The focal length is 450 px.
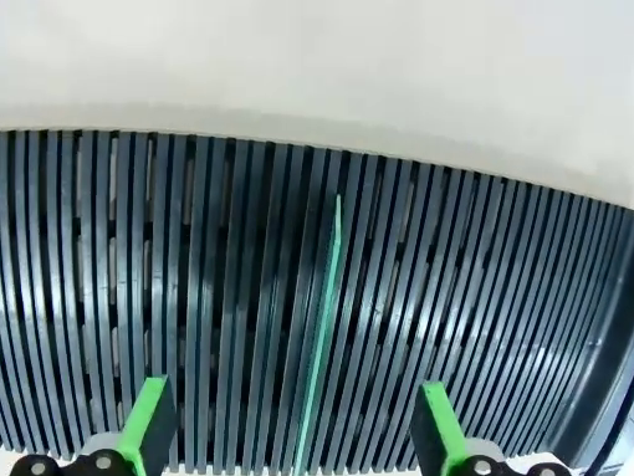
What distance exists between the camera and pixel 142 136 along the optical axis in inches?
6.55

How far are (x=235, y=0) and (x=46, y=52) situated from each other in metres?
0.090

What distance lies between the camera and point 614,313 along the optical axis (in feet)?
0.773

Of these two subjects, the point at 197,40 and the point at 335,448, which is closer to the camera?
the point at 197,40

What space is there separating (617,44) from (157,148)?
270 millimetres

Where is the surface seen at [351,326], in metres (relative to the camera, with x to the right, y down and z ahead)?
(0.017, 0.042, 0.212)

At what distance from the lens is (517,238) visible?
21.3 cm

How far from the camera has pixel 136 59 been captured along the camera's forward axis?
17.6cm

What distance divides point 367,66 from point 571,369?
0.721ft

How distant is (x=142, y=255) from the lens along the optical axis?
180 millimetres

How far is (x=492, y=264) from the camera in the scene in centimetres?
21.1

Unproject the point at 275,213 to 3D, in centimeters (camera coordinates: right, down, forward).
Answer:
(-1.7, -1.0, 18.6)

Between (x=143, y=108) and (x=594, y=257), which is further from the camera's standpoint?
(x=594, y=257)

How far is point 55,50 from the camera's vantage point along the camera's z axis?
166 millimetres

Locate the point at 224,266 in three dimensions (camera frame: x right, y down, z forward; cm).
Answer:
(-4.0, 1.2, 19.1)

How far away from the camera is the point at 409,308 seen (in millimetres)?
211

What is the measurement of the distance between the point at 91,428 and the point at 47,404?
0.088 feet

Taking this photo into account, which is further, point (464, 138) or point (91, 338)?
point (464, 138)

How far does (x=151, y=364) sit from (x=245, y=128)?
11.9 cm

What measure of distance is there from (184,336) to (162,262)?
3.9 cm

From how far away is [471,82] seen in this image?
20.7 centimetres
